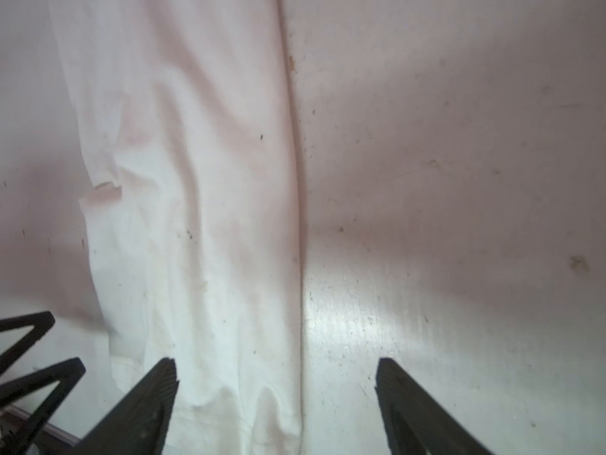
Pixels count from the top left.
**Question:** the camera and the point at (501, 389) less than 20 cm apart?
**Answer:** Yes

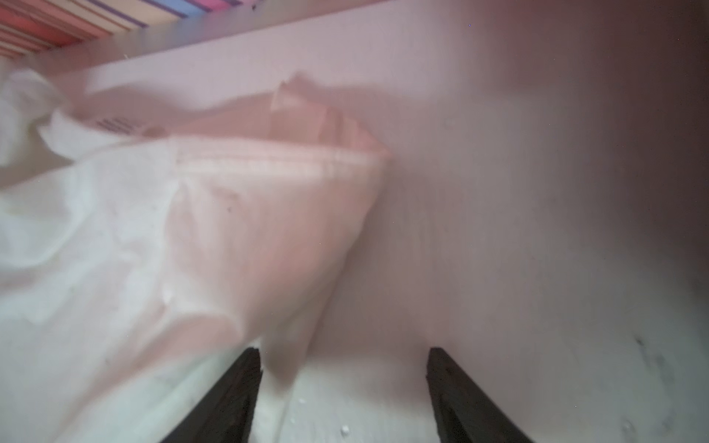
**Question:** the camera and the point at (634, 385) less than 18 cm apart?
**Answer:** Yes

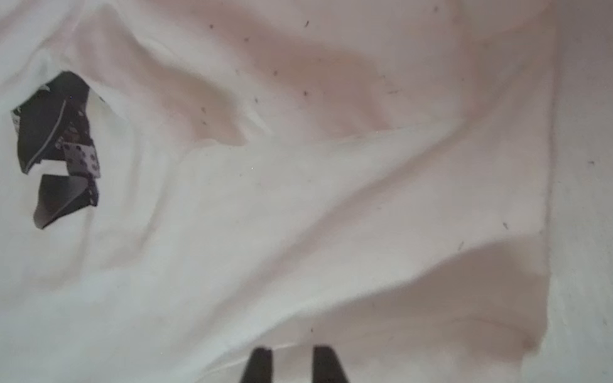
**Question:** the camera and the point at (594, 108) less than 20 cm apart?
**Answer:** Yes

